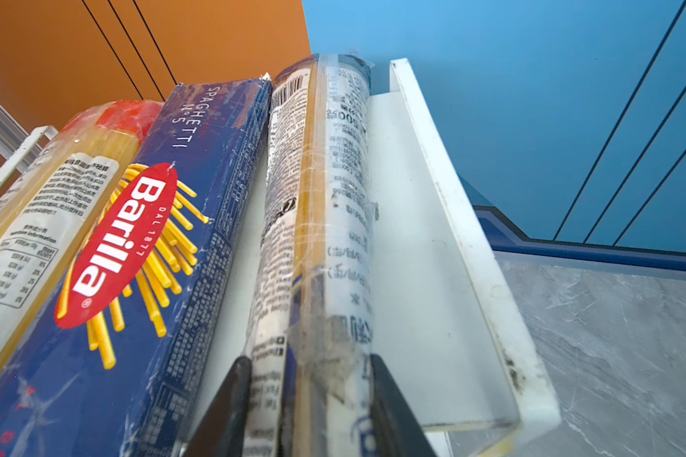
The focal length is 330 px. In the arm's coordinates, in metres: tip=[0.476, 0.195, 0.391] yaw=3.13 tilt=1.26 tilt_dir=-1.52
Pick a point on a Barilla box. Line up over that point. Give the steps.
Barilla box: at (83, 417)
Spot straight below the gripper: (310, 371)
Offset right in the picture ≈ -0.070 m
Offset up in the picture ≈ -0.007 m
Picture right, in the arm's axes = (cos(yaw), sin(yaw)) = (cos(3.13), sin(3.13)) = (-1.000, 0.012)
Picture up, in the arm's axes = (-sin(yaw), cos(yaw)) = (-0.012, -1.000)
Move = offset right * picture right + offset up * picture up = -0.070 * (-1.000, 0.012) + (-0.007) * (-0.012, -1.000) = (0.070, 0.006) m
Goal = tip + move = (0.476, 0.195) + (0.070, 0.006) = (0.546, 0.201) m
Distance to move = sqrt(0.070^2 + 0.006^2) = 0.070 m
Lined up before the move (within 0.02 m)? 0.070 >= 0.02, so no
